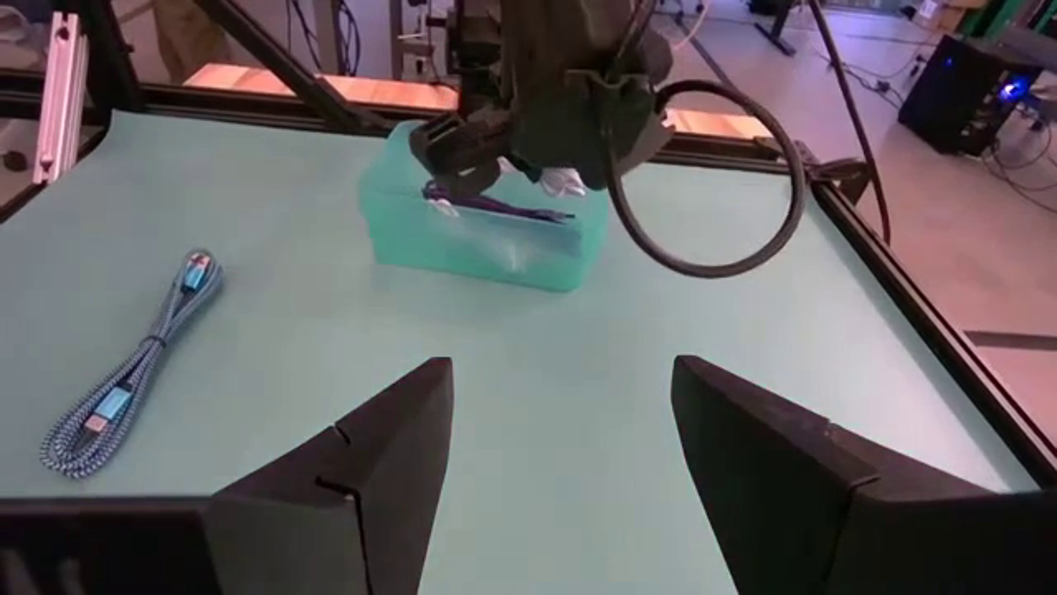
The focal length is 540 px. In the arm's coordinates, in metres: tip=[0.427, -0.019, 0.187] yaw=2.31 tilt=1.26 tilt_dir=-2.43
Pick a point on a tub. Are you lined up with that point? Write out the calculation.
Tub: pixel (479, 232)
Going straight down, the gripper lands: below the image
Offset right in the image ≈ -0.031 m
Offset up in the image ≈ 0.249 m
Image right, in the arm's axes = (cos(yaw), sin(yaw)) = (cos(2.31), sin(2.31)) = (-0.674, 0.739)
Image up, in the arm's axes = (-sin(yaw), cos(yaw)) = (-0.739, -0.674)
Move = offset right · image right + offset up · image up = -0.031 · (-0.674, 0.739) + 0.249 · (-0.739, -0.674) = (-0.163, -0.191) m
Target = tip + move = (0.427, -0.019) + (-0.163, -0.191) = (0.264, -0.210) m
Distance to move = √((-0.163)² + (-0.191)²) = 0.251 m
Lined up (within 0.02 m)? 0.251 ≥ 0.02, so no
